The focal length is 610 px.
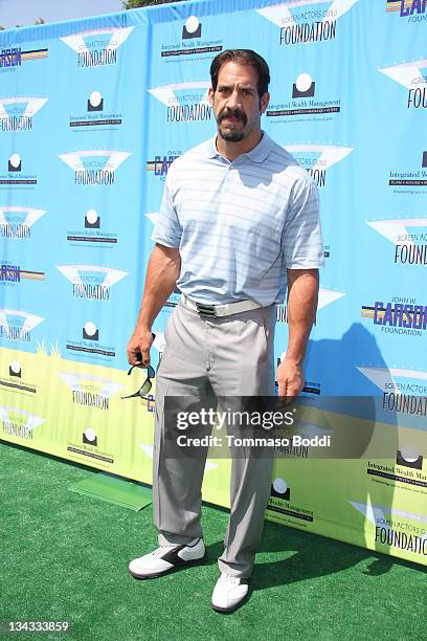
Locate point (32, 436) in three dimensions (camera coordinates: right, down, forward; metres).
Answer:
(-1.14, 0.73, 3.86)

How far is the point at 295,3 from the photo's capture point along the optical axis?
2.72 m

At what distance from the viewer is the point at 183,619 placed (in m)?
2.25

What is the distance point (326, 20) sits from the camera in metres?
2.67

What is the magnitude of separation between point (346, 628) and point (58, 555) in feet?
4.02

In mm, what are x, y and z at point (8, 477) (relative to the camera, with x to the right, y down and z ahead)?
(-1145, 875, 3424)

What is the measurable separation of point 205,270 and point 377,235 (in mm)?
846

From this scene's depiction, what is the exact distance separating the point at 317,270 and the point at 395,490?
118 cm

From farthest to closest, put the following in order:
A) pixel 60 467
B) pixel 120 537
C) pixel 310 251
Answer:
pixel 60 467 > pixel 120 537 > pixel 310 251

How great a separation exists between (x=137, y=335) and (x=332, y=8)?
1.64 m

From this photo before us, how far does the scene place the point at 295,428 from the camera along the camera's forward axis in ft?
9.86

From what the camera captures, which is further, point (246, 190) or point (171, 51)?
point (171, 51)

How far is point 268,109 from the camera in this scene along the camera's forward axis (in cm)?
286

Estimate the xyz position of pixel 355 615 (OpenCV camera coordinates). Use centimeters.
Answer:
(54, 113, 234)

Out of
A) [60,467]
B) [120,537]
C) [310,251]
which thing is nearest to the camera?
[310,251]

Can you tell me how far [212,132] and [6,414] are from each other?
7.42ft

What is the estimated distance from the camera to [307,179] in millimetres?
2203

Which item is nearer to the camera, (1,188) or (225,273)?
(225,273)

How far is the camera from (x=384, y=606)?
2.40 m

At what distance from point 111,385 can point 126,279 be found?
633 millimetres

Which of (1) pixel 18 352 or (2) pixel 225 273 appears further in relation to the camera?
(1) pixel 18 352

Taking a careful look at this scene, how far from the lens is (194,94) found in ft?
9.99

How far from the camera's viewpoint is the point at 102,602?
2320 mm
